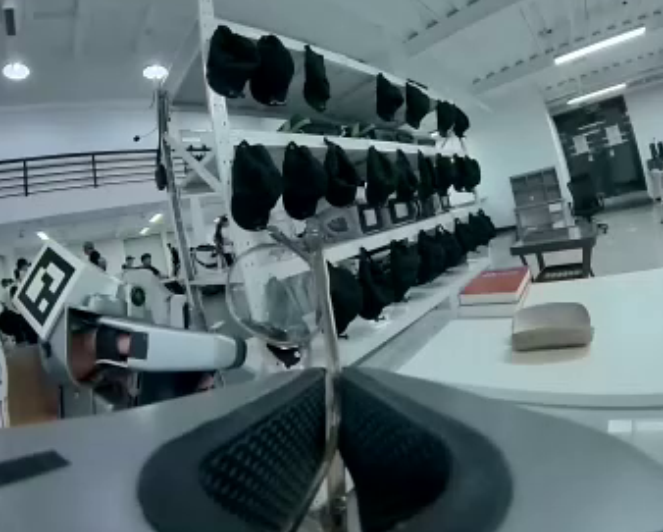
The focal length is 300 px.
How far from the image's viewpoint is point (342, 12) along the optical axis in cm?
195.2

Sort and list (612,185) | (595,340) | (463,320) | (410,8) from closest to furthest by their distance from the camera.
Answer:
(595,340), (463,320), (410,8), (612,185)

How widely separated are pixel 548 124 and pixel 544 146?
0.387m

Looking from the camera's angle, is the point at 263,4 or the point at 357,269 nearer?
the point at 357,269

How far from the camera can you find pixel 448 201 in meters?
2.121

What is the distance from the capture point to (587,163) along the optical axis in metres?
3.921

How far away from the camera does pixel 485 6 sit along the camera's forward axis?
1.885 metres

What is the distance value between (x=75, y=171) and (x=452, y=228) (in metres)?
4.993

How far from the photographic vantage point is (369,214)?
142.9 cm

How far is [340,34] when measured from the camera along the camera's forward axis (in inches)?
88.74

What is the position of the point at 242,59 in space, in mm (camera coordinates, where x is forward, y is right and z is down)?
(728, -273, -601)

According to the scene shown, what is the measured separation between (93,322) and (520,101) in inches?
238.39

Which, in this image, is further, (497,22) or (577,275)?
(497,22)

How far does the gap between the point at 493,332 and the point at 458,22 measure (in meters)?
2.965

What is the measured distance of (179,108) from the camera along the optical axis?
1181mm

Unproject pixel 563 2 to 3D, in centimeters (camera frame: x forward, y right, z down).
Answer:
(185.6, 250.1, -268.0)

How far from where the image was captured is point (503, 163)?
15.408ft
